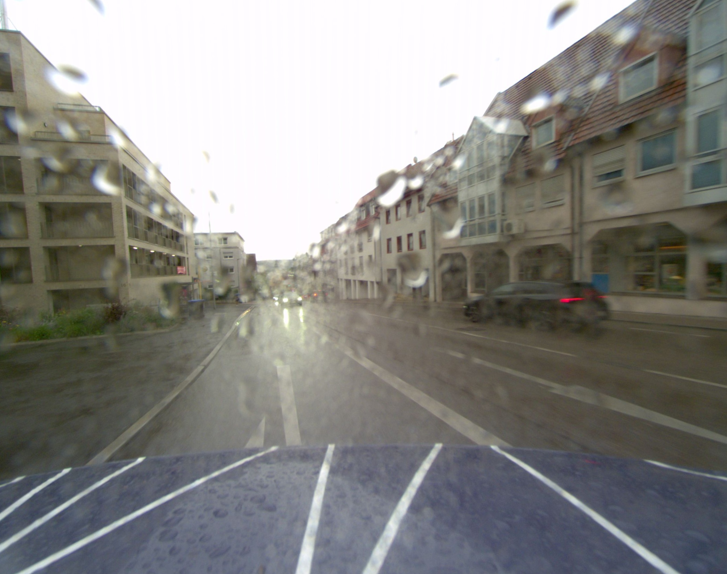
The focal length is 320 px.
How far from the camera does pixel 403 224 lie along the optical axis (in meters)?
27.2

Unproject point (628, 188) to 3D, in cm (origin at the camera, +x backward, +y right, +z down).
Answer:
(-1226, 931, -351)

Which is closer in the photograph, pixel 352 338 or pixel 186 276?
pixel 352 338

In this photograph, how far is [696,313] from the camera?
1101 centimetres

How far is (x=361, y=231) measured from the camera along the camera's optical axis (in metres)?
36.9

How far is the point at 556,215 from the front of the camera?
14764mm

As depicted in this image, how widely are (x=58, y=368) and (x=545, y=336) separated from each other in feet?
40.6

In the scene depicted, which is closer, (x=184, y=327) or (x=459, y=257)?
(x=184, y=327)

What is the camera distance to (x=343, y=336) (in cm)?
1024

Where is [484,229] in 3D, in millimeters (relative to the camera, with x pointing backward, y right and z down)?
(-17950, 6418, -3120)

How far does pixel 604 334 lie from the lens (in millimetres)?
9250

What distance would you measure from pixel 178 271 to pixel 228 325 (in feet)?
84.9

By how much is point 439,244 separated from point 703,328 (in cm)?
1415

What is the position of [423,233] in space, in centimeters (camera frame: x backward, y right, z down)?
(-2465, 440, -408)

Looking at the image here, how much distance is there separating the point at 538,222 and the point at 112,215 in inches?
1107

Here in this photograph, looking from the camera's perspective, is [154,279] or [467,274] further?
[154,279]

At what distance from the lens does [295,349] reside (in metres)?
8.49

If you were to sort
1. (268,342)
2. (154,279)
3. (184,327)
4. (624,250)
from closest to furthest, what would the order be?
(268,342), (184,327), (624,250), (154,279)

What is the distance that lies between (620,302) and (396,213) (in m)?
21.6

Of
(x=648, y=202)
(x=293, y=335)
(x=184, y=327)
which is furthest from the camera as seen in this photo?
(x=184, y=327)

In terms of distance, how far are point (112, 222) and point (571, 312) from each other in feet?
93.5

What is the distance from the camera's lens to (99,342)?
34.3 ft

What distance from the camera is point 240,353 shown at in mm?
8148
